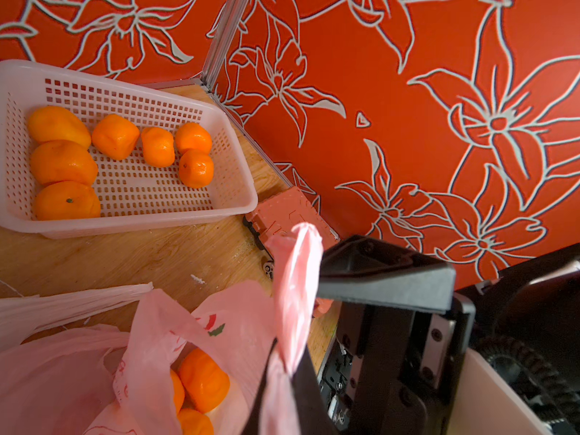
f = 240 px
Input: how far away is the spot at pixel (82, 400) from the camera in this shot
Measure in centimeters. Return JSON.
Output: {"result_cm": 30.4}
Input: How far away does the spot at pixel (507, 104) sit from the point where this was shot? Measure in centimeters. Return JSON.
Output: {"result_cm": 49.9}
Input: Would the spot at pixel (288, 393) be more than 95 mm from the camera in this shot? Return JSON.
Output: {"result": false}
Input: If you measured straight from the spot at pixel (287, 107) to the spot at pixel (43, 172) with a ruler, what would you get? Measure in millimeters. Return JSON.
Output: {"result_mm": 569}
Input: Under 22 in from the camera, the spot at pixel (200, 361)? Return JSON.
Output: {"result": true}
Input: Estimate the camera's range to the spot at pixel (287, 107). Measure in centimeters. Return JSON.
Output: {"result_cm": 72.1}
